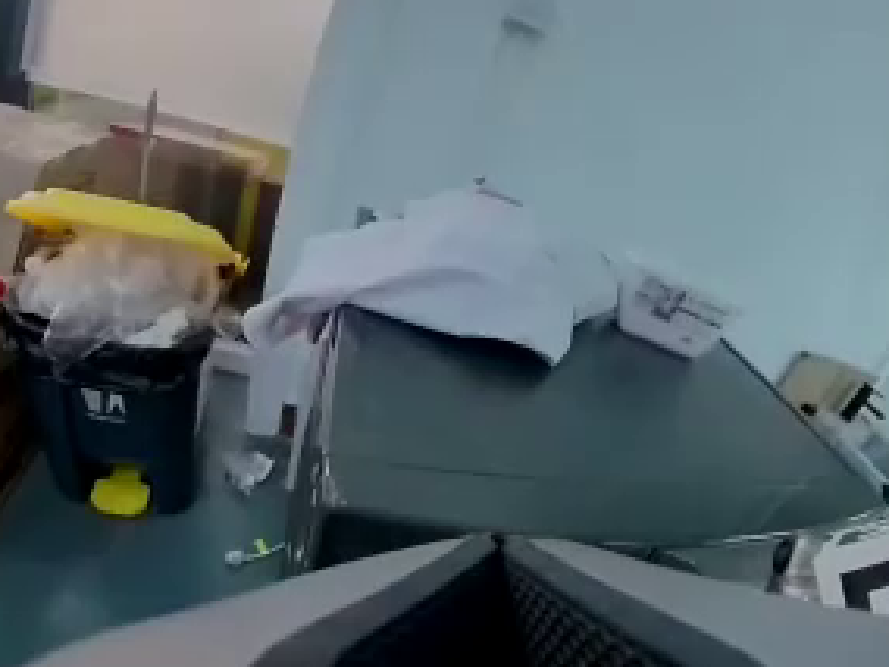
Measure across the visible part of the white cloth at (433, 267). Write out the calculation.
True size ≈ 37.3 cm
Endpoints: (294, 257), (640, 283)
Apparent size = sqrt((640 - 294)^2 + (283 - 257)^2) = 347 px
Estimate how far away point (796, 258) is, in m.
1.268
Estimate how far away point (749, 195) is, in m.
1.121
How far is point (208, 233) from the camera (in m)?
0.682
